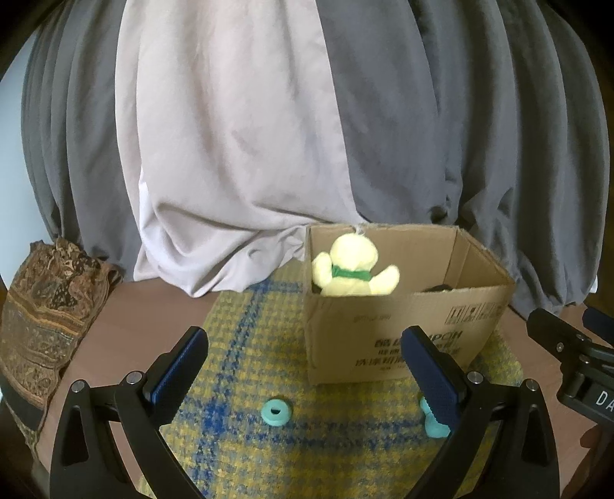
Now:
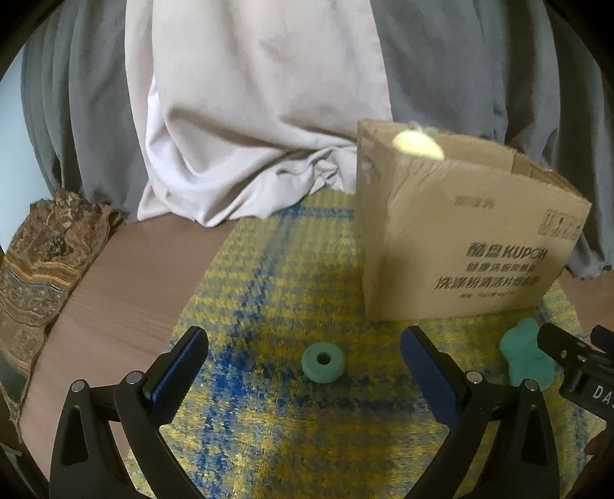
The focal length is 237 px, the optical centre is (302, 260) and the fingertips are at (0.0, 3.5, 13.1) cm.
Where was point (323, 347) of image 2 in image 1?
[275, 403]
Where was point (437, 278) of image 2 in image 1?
[355, 360]
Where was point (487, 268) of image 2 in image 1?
[397, 351]
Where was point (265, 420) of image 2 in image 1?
[237, 448]
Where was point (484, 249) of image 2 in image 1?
[390, 342]
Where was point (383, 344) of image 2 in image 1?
[320, 401]
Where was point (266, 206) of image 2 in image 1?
[241, 282]
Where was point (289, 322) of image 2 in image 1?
[255, 383]
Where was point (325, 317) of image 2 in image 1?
[280, 381]
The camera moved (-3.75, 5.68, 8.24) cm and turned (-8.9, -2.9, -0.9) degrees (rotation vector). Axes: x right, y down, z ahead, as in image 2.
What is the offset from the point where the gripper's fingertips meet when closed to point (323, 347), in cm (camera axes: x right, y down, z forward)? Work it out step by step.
Same point in image 1: (275, 403)
Lens distortion: too large to triangulate
Depth by eye ≈ 17.7 cm
Right of the camera ≈ 1.6 cm
Down from the camera ≈ 6.9 cm
From the fingertips = (right, down, depth) - fingertips = (1.6, 6.9, 17.7) - (0.0, 3.5, 13.1) = (1.6, 3.4, 4.6) cm
Between the fingers? no
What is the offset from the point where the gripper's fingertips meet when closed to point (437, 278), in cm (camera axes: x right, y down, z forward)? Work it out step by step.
Same point in image 1: (355, 360)
Lens distortion: too large to triangulate
Depth by eye ≈ 16.0 cm
Right of the camera ≈ 10.3 cm
Down from the camera ≈ 1.4 cm
From the fingertips = (right, down, depth) - fingertips = (10.3, 1.4, 16.0) - (0.0, 3.5, 13.1) = (10.3, -2.1, 2.9) cm
Between the fingers? no
